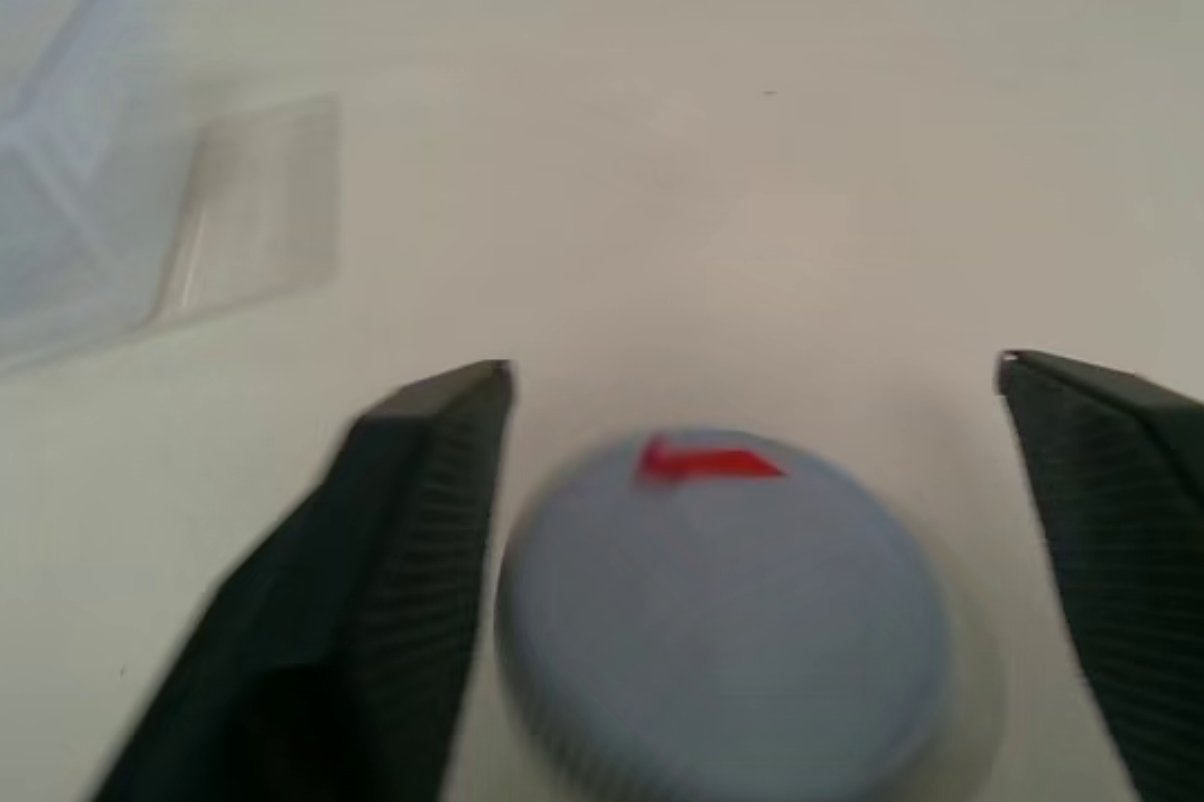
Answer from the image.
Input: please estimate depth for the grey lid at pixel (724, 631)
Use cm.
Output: 8.0 cm.
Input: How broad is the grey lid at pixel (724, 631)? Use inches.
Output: 1.8 in or so.
